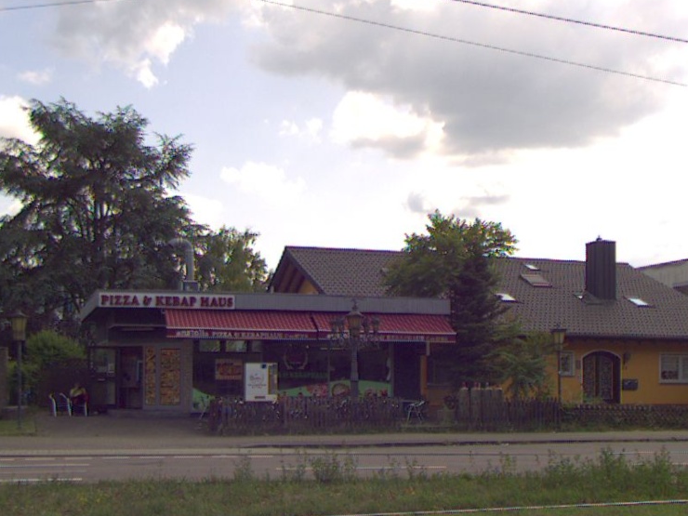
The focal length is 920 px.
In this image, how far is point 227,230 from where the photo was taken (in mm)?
67173

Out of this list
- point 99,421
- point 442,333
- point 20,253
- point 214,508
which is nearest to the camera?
point 214,508

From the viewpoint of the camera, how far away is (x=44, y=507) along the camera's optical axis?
9142 mm

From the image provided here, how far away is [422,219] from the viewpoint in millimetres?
33709

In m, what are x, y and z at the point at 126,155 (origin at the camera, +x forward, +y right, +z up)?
(57.74, -13.52, 6.05)

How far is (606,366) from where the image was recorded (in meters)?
38.8

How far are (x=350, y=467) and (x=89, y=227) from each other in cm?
4833

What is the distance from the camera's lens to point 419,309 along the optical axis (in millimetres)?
31374

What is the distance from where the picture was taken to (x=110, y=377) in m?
31.3

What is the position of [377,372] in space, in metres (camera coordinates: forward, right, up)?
(33.78, 1.21, -4.08)

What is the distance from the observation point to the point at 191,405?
29938 millimetres

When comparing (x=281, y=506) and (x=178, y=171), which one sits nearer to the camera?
(x=281, y=506)

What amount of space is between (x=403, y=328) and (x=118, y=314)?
9.29 meters

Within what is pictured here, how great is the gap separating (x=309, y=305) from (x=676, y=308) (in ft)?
64.3

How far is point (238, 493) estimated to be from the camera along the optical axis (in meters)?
10.3

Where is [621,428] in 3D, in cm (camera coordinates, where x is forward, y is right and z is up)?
(2676, 817, -482)

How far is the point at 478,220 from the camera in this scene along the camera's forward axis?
112 feet

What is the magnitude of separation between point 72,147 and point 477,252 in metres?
31.8

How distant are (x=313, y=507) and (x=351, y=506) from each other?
1.48ft

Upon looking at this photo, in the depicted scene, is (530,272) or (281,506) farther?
(530,272)

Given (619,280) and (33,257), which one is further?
(33,257)

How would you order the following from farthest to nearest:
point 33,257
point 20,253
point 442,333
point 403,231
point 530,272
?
1. point 33,257
2. point 20,253
3. point 530,272
4. point 403,231
5. point 442,333

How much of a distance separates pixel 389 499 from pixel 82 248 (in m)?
52.5
